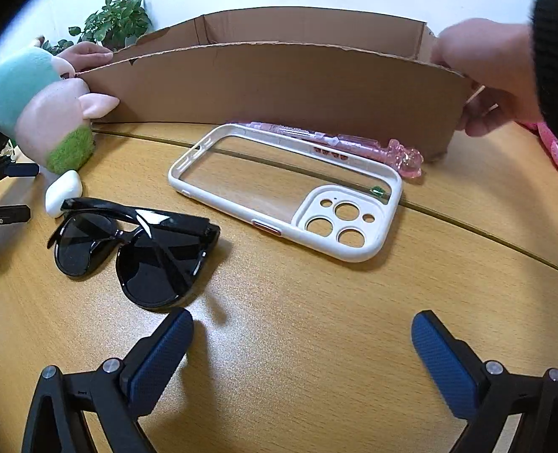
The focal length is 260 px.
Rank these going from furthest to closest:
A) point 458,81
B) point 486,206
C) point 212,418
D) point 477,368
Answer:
point 486,206 → point 458,81 → point 212,418 → point 477,368

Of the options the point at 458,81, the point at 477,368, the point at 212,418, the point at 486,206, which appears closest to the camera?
the point at 477,368

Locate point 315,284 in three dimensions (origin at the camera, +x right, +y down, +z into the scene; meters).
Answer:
(0.018, 0.028, 0.125)

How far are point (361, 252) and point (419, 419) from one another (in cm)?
8.7

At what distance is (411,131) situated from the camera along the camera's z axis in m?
0.158

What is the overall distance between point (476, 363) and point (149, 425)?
138 millimetres

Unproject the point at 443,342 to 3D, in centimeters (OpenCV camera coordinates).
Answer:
(5.8, 4.1, 7.3)

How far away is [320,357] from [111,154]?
25.6 cm

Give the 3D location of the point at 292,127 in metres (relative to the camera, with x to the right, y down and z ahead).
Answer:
(0.010, -0.078, 0.193)

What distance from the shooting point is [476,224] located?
139 millimetres

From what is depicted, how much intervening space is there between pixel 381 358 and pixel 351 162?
0.406 feet

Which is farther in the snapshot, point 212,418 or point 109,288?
point 109,288

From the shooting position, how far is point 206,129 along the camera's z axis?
0.217 meters

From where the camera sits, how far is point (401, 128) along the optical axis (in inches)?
6.28

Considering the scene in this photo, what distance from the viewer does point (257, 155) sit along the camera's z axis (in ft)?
0.606

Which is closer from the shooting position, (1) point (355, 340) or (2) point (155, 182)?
(1) point (355, 340)

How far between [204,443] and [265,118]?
0.705 feet

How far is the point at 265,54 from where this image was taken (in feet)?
0.476

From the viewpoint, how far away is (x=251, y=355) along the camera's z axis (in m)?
0.106

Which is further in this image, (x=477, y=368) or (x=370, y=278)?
(x=370, y=278)

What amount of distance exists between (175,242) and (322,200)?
0.284 feet

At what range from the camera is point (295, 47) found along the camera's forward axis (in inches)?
5.28

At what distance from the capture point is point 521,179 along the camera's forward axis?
166 mm
